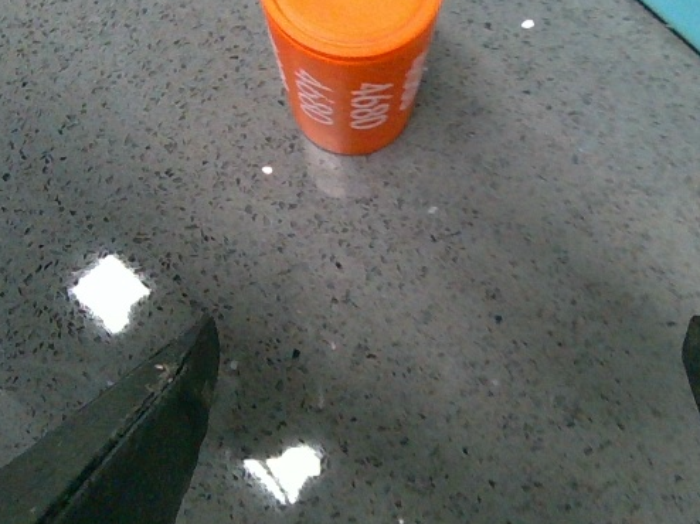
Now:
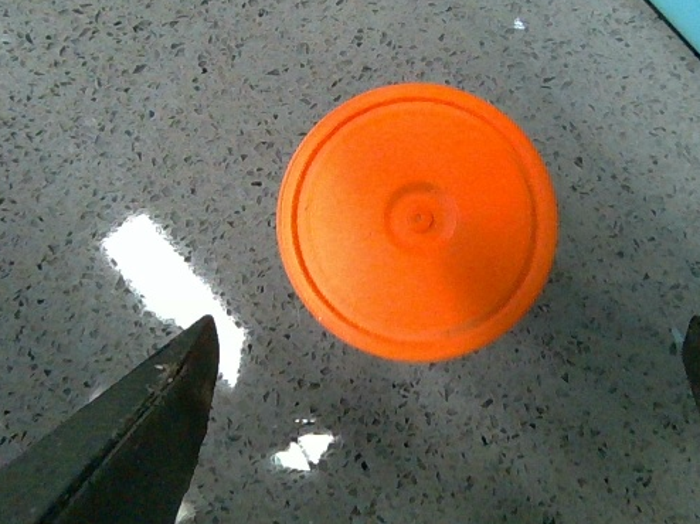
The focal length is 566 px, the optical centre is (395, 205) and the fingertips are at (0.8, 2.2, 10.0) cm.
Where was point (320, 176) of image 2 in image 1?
out of view
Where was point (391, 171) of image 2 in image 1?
out of view
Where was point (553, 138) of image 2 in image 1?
[466, 10]
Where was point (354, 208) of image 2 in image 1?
out of view
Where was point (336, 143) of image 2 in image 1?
out of view
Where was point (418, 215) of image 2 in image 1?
out of view
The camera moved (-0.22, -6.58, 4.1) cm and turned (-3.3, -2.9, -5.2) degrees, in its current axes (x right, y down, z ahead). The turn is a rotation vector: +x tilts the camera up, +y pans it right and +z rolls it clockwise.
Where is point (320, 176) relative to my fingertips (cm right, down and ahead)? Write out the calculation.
Same point in image 1: out of view, so can't triangulate
Depth by eye: about 9.0 cm
Right of the camera = (x - centre x) * depth / focal length = (320 - 395) * 9.0 / 566 = -1.2 cm
Down from the camera = (y - centre y) * depth / focal length = (176 - 205) * 9.0 / 566 = -0.5 cm
From the fingertips = (right, down, depth) - fingertips = (-1.2, -0.5, 9.0) - (0.8, 2.2, 10.0) = (-2.0, -2.7, -1.0) cm
Between the fingers? no
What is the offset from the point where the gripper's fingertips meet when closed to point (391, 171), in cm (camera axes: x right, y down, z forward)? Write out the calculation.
Same point in image 1: out of view, so can't triangulate
Depth by eye: about 9.1 cm
Right of the camera = (x - centre x) * depth / focal length = (391 - 395) * 9.1 / 566 = -0.1 cm
Down from the camera = (y - centre y) * depth / focal length = (171 - 205) * 9.1 / 566 = -0.5 cm
From the fingertips = (right, down, depth) - fingertips = (-0.1, -0.5, 9.1) - (0.8, 2.2, 10.0) = (-0.9, -2.7, -0.9) cm
Between the fingers? no
